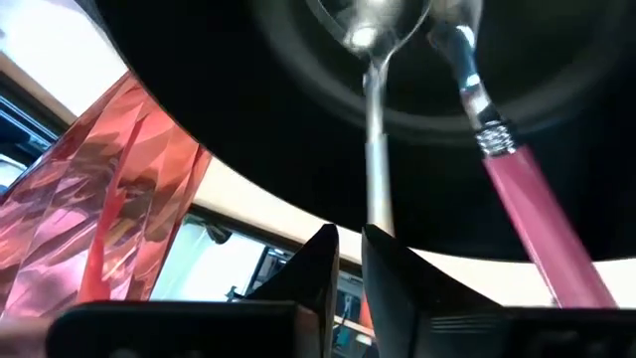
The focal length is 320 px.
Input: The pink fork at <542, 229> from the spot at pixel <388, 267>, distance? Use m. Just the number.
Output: 0.064
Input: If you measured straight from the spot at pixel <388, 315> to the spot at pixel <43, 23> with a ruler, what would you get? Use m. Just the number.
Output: 0.286
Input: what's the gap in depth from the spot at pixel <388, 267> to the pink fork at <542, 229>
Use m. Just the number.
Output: 0.030
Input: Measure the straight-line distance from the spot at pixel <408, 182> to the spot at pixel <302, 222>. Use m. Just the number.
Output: 0.274
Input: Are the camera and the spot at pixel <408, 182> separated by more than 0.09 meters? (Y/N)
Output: Y
